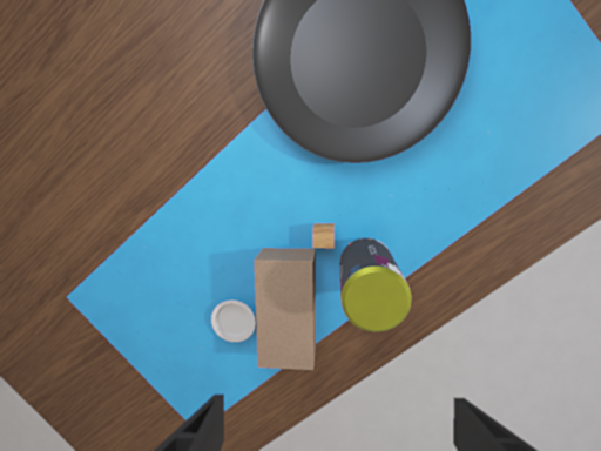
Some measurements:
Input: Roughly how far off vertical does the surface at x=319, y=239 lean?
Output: 90 deg
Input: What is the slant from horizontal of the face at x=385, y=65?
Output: 0 deg
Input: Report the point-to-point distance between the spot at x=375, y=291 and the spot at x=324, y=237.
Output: 11cm
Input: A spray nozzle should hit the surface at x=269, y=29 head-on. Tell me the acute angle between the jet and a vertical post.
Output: 29 deg
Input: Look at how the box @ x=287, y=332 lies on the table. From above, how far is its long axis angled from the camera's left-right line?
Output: 89 deg
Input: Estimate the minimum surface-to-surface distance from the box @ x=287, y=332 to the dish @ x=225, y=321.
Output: 1cm
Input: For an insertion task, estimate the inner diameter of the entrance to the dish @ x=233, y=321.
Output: 5cm
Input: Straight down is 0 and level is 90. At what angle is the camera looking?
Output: 13 deg
